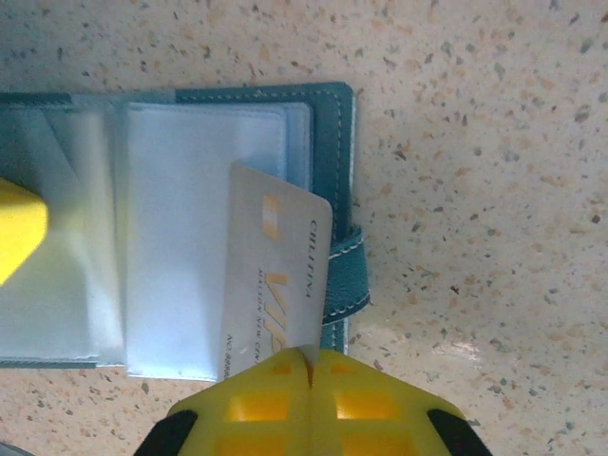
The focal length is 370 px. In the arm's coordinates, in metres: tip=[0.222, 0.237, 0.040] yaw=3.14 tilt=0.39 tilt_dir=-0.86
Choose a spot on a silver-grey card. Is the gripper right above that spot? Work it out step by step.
Silver-grey card: at (276, 275)
Where the gripper would land: (333, 323)
Gap right in the image ≈ -0.011 m
Gap up in the image ≈ 0.022 m
Image right, in the arm's axes = (cos(yaw), sin(yaw)) = (cos(3.14), sin(3.14)) = (-1.000, 0.002)
Image up, in the arm's axes = (-sin(yaw), cos(yaw)) = (-0.002, -1.000)
Move = gap right · image right + gap up · image up = -0.011 · (-1.000, 0.002) + 0.022 · (-0.002, -1.000) = (0.011, -0.022) m
New position = tip + move = (0.222, 0.237) + (0.011, -0.022) = (0.233, 0.215) m
Distance to move = √(0.011² + (-0.022)²) = 0.025 m
Lined up (within 0.02 m)? 0.025 ≥ 0.02, so no
